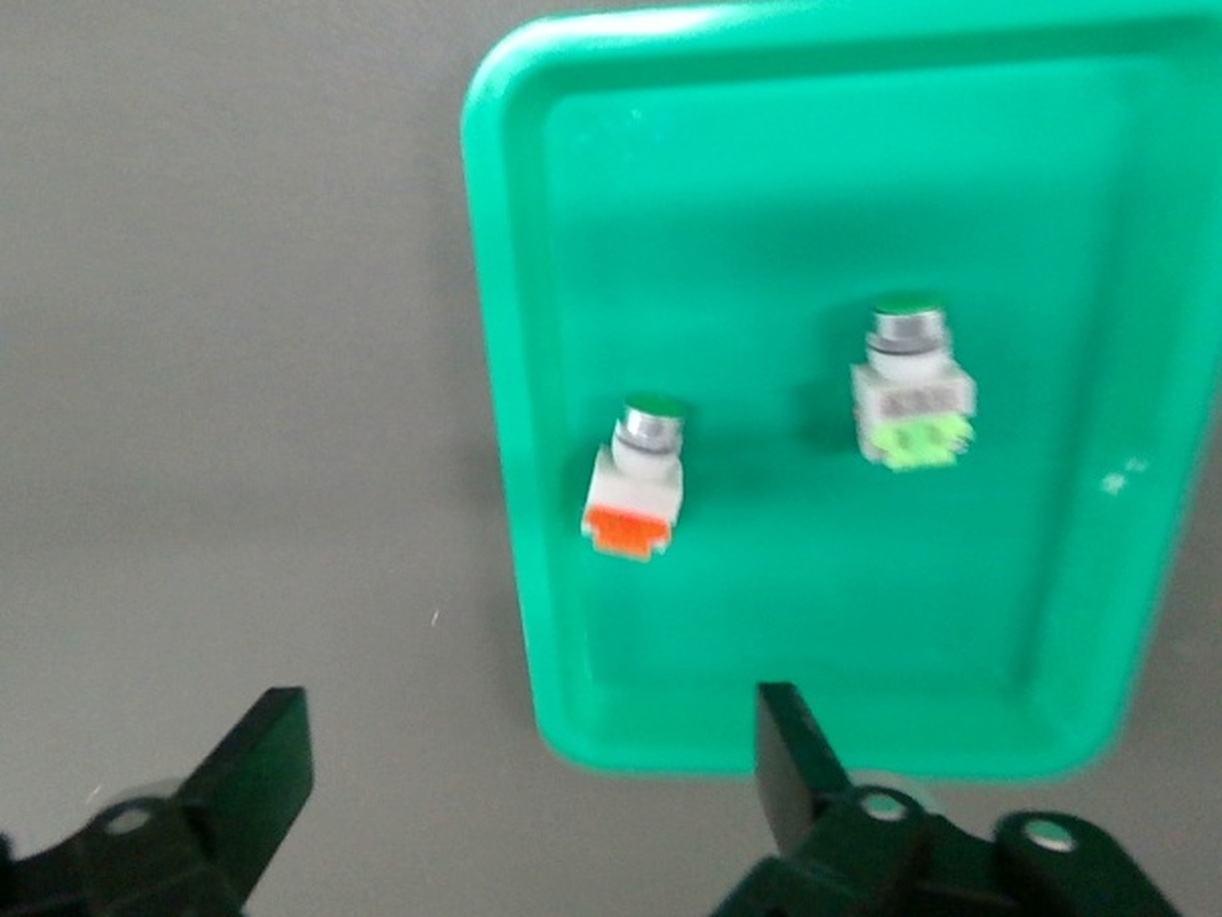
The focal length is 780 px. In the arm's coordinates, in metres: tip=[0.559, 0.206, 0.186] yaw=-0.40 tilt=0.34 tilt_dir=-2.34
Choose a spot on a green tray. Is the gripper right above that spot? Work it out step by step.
Green tray: at (706, 181)
Going straight down, the gripper lands at: (608, 437)
Error right in the image ≈ 0.036 m
Error up in the image ≈ 0.097 m
Image right, in the arm's axes = (cos(yaw), sin(yaw)) = (cos(-0.40), sin(-0.40)) = (0.921, -0.389)
Image up, in the arm's axes = (-sin(yaw), cos(yaw)) = (0.389, 0.921)
Move = error right * image right + error up * image up = 0.036 * (0.921, -0.389) + 0.097 * (0.389, 0.921) = (0.071, 0.075) m
Target = tip + move = (0.559, 0.206) + (0.071, 0.075) = (0.630, 0.281) m
Distance to move = sqrt(0.071^2 + 0.075^2) = 0.103 m
Lined up (within 0.02 m)? 0.103 >= 0.02, so no
